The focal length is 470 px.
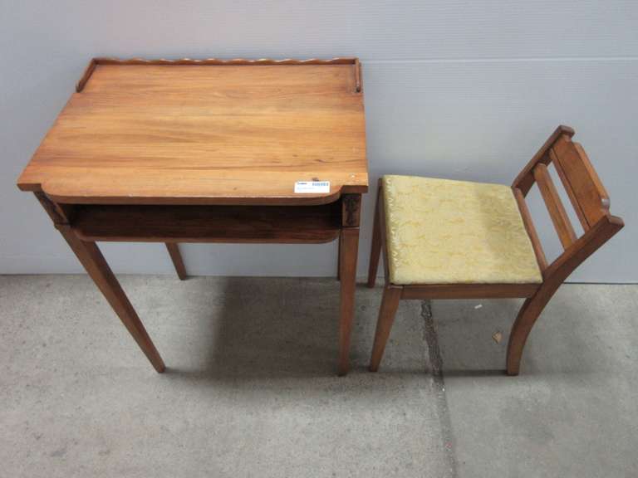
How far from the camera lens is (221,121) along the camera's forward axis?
1.02m

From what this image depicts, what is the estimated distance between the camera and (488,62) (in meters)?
1.15

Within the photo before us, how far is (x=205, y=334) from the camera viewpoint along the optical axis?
1629mm

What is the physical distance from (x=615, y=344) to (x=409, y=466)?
2.75 ft

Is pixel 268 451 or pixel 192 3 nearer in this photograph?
pixel 192 3

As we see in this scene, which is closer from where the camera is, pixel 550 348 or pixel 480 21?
pixel 480 21

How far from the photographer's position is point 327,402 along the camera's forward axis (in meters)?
1.46

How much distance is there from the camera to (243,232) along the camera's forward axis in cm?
100

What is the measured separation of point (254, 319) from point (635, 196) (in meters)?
1.29

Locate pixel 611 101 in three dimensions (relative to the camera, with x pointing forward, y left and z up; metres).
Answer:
(1.22, -0.75, 0.35)

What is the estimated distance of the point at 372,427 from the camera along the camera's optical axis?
1402mm

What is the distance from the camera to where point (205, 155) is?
94 centimetres

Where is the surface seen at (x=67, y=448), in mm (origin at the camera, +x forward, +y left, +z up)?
(1379, 734, -612)

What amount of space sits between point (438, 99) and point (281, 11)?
0.45 m

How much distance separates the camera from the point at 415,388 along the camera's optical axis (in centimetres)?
148

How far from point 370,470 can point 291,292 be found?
660mm

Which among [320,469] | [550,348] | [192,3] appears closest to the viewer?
[192,3]

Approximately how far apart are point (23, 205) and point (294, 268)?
921 millimetres

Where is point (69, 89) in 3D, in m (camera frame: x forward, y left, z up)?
(1.21, 0.64, 0.39)

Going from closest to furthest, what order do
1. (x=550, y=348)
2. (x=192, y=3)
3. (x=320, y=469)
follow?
(x=192, y=3), (x=320, y=469), (x=550, y=348)

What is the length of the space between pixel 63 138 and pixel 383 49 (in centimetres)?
74

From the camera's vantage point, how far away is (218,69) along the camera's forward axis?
1146 mm

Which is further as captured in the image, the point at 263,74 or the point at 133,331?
the point at 133,331
